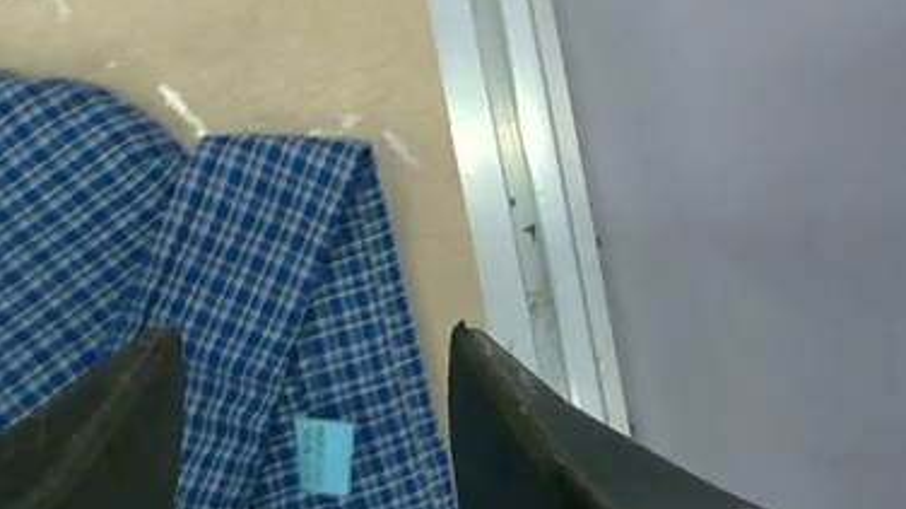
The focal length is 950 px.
Query: What is the separation between the fingertips and the collar at x=275, y=249?
Result: The fingertips are 102 millimeters from the collar at x=275, y=249.
